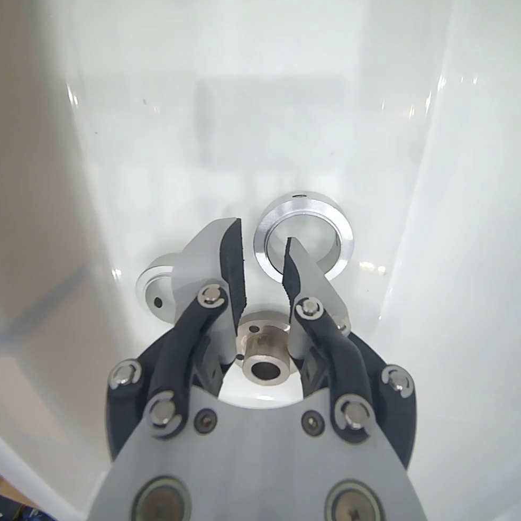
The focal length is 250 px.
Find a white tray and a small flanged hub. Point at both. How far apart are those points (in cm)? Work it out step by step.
White tray: pixel (268, 120), depth ~ 11.4 cm
Small flanged hub: pixel (263, 360), depth ~ 15.1 cm
Offset in the image plane ~ 12.6 cm
Depth offset = 15.1 - 11.4 = 3.7 cm
Distance = sqrt(offset in the image plane**2 + depth offset**2) = sqrt(12.6**2 + 3.7**2) = 13.1 cm
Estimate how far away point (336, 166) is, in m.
0.120
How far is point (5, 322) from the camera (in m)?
0.099
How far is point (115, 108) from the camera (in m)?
0.119
